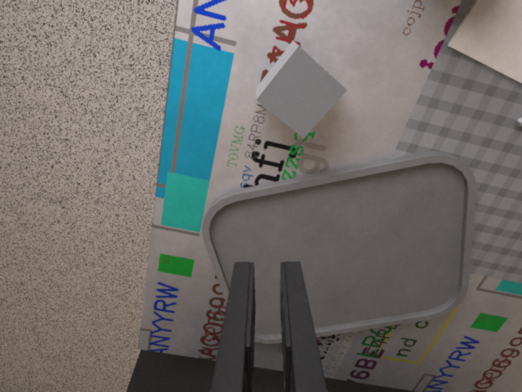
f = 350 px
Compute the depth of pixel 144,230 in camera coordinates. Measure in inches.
53.2
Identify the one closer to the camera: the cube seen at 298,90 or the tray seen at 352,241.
cube
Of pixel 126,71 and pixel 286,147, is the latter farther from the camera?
Nope
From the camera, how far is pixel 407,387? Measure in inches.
20.0
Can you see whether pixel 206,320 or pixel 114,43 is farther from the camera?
pixel 114,43
